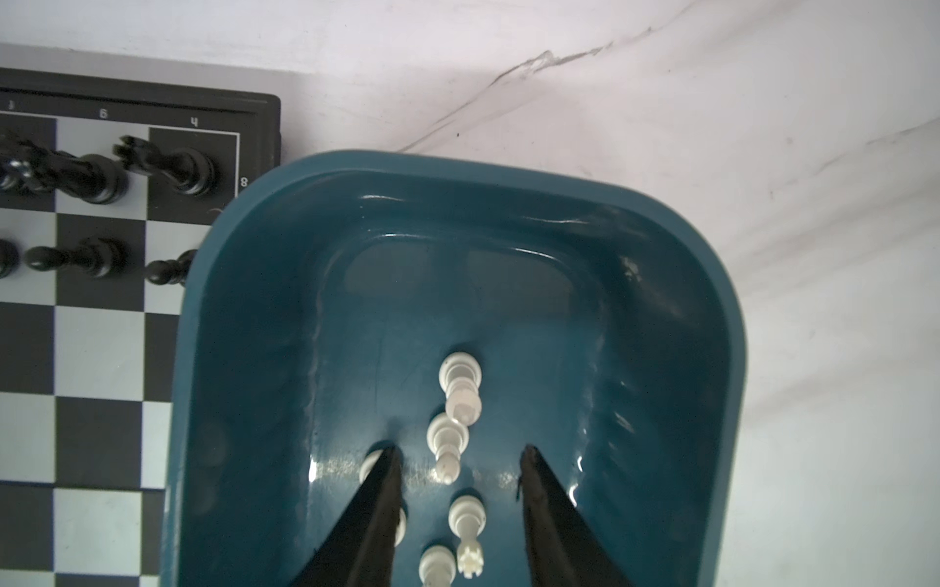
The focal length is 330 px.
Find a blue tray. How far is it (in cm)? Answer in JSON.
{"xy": [373, 261], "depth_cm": 15.2}
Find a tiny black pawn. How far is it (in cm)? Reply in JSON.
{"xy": [164, 272], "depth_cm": 11.4}
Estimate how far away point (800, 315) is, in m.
0.165
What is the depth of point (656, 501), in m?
0.120
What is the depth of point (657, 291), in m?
0.119
